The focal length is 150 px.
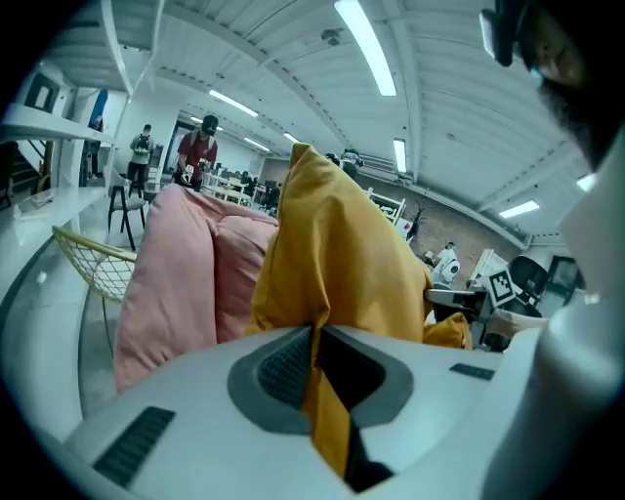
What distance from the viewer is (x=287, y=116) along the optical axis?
9.675ft

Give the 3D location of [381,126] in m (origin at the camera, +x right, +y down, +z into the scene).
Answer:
(1.365, -2.404, 2.174)

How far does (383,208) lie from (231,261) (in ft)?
13.634

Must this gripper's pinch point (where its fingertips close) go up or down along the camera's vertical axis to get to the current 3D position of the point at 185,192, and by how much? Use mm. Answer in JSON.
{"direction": "up", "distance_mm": 163}

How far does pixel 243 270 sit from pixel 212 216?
13.1cm

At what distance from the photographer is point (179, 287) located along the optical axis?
157 millimetres

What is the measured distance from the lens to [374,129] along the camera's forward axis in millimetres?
2358

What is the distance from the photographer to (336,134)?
9.673ft

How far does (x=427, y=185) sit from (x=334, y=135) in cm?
277.5

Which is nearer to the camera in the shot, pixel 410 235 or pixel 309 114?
pixel 410 235

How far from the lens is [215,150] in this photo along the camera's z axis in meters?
1.402

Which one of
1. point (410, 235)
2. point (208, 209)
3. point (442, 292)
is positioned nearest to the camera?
point (442, 292)

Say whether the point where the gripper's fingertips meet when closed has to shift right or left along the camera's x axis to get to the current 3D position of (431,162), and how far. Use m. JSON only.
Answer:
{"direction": "right", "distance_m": 2.600}

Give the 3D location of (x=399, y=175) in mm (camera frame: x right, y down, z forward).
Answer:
(2419, -2047, 3375)

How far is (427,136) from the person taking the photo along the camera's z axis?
68.56 inches

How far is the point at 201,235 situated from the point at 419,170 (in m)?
4.412

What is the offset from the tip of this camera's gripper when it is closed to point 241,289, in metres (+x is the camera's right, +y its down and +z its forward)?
(-0.147, 0.026, 0.166)

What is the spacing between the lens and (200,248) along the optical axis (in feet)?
0.716

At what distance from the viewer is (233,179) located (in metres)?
4.061

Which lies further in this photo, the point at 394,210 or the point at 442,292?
the point at 394,210

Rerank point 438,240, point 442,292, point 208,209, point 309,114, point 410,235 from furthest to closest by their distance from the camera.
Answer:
point 438,240
point 309,114
point 410,235
point 208,209
point 442,292

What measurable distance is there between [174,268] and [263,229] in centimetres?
19.1

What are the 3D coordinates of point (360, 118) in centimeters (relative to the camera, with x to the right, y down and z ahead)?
(97.4, -257.1, 220.3)

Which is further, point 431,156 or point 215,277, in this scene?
point 431,156

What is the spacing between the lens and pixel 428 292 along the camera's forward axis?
232 millimetres

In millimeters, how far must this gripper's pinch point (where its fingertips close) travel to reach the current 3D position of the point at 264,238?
239

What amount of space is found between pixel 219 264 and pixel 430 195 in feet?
15.241
